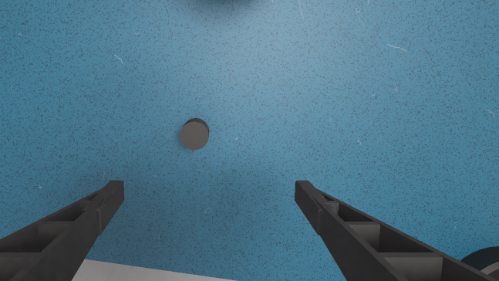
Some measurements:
What is the remaining forward travel for the fingers to reach the cap seen at <194, 133>? Tell me briefly.
Answer:
Roughly 0.076 meters ahead of the tips.
Along the gripper's pointing direction, would pixel <210, 240> lie beyond a 0.05 meters advance? (yes/no)
Answer:
Yes
How far must the end effector move forward until its tips are level with pixel <386, 110>? Tell me briefly.
Answer:
About 0.091 meters along the axis.
sideways + vertical offset from gripper axis to the cap seen at <194, 133>
Answer in a sentence.
Answer:
Translate 0.011 meters to the left and 0.015 meters up.
